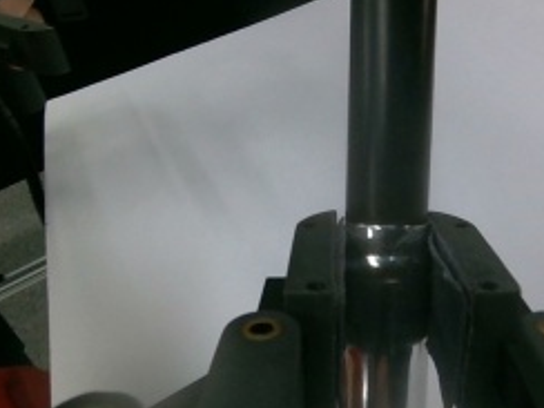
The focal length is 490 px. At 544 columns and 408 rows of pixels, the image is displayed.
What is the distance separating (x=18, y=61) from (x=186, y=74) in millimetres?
243

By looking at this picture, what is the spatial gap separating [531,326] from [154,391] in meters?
0.21

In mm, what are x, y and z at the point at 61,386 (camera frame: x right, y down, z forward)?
(-106, 93, 258)

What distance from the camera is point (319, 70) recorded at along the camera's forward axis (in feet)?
1.35

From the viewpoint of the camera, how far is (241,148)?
363 mm

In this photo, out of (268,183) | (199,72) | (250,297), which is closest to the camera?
(250,297)

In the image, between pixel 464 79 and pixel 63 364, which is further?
pixel 464 79

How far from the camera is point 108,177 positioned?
1.261ft

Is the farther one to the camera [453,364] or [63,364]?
[63,364]

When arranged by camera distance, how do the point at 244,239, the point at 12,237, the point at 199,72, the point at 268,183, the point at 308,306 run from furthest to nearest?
1. the point at 12,237
2. the point at 199,72
3. the point at 268,183
4. the point at 244,239
5. the point at 308,306

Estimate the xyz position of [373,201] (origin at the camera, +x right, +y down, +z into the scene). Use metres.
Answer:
(0.017, 0.000, 0.079)

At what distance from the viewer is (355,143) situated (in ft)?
0.26

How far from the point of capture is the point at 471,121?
0.31 meters

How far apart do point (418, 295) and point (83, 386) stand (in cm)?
22.3

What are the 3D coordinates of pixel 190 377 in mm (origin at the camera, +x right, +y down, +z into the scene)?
(-38, 84, 238)

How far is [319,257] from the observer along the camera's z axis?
0.256 ft

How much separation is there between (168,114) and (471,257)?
382 millimetres

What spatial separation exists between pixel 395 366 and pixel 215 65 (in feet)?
1.39

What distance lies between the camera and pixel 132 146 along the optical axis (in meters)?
0.41

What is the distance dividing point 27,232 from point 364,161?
62.18 inches

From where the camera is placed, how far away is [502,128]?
0.975 feet

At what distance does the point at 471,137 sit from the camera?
30.0 centimetres

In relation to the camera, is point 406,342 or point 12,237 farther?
point 12,237
